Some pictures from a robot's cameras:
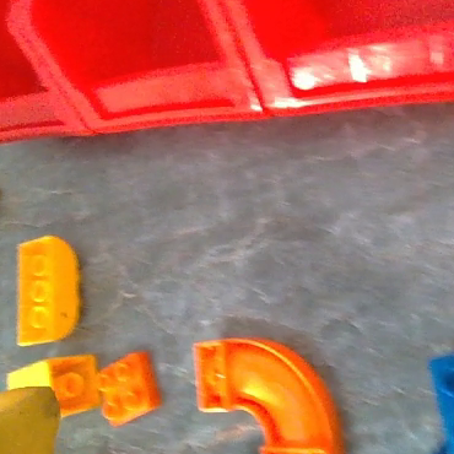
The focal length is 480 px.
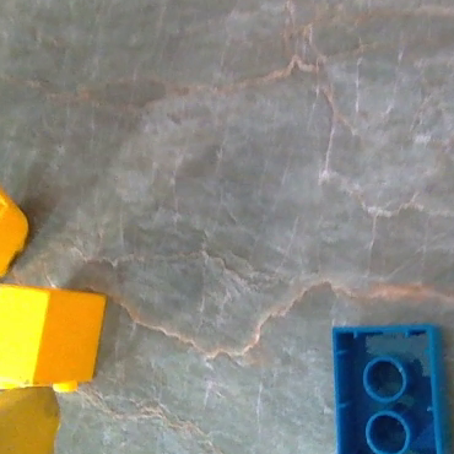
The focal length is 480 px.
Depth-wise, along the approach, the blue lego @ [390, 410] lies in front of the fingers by 37 mm.
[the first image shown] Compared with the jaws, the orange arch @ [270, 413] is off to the left.
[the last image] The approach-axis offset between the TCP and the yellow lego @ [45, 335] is 87 mm.
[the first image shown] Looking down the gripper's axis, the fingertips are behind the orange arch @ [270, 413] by 92 mm.
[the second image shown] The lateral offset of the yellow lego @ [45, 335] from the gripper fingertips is 104 mm to the left.
